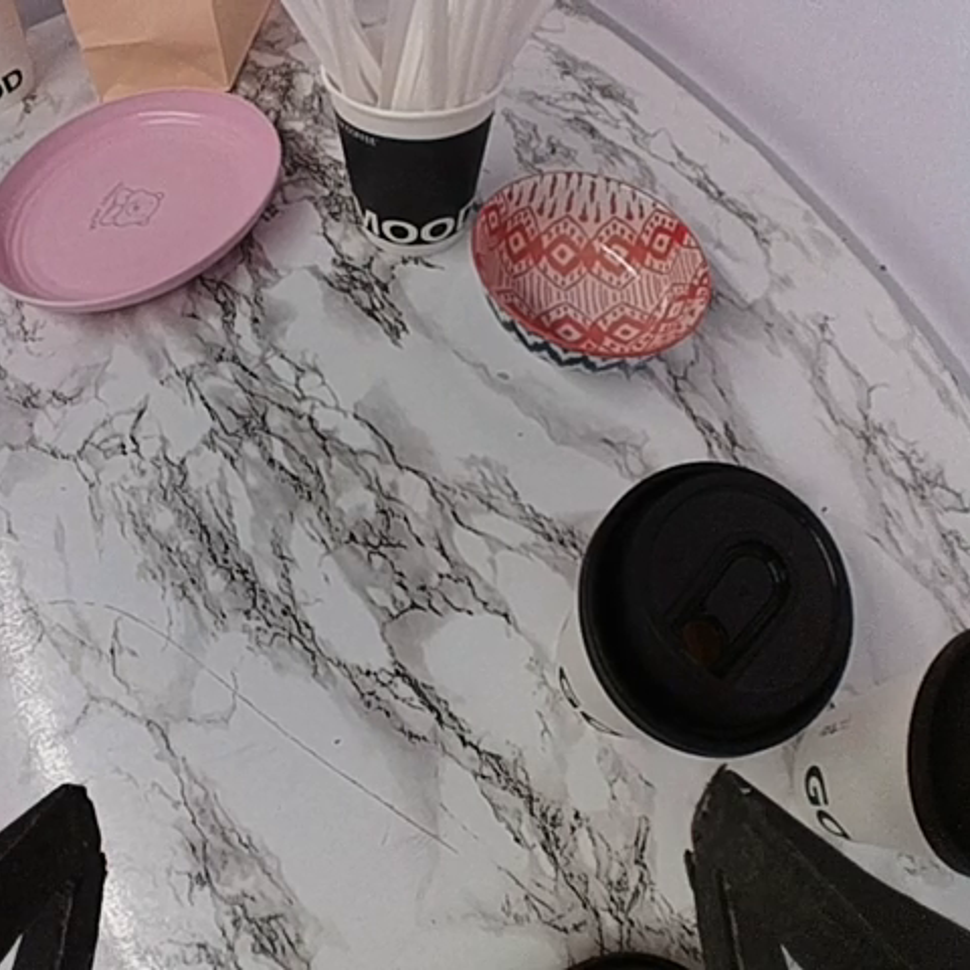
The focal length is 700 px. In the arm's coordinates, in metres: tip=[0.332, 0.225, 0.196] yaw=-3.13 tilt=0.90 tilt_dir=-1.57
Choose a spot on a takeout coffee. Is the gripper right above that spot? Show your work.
Takeout coffee: pixel (706, 635)
Spot straight below the gripper: (393, 807)
Error right in the image ≈ 0.083 m
Error up in the image ≈ 0.041 m
Image right, in the arm's axes = (cos(yaw), sin(yaw)) = (cos(-3.13), sin(-3.13)) = (-1.000, -0.012)
Image up, in the arm's axes = (-sin(yaw), cos(yaw)) = (0.012, -1.000)
Move = error right × image right + error up × image up = 0.083 × (-1.000, -0.012) + 0.041 × (0.012, -1.000) = (-0.083, -0.042) m
Goal = tip + move = (0.332, 0.225) + (-0.083, -0.042) = (0.249, 0.183) m
Distance to move = √((-0.083)² + (-0.042)²) = 0.093 m
Lined up (within 0.02 m)? 0.093 ≥ 0.02, so no
